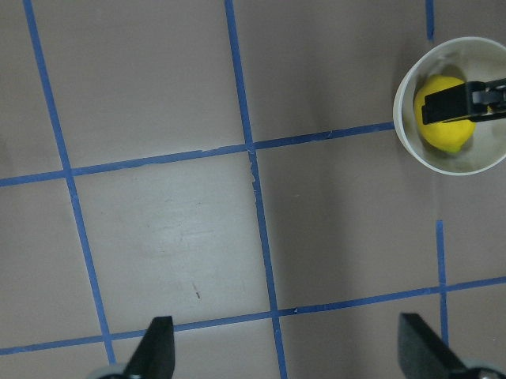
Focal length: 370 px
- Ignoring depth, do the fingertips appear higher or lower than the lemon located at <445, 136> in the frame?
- In the frame, the fingertips appear lower than the lemon located at <445, 136>.
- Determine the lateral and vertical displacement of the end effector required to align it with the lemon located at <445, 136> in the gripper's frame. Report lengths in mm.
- The gripper should go 205 mm to the right and 90 mm up.
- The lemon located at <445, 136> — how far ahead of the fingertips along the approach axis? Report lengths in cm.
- Around 27.6 cm to go.
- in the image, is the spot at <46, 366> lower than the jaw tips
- Yes.
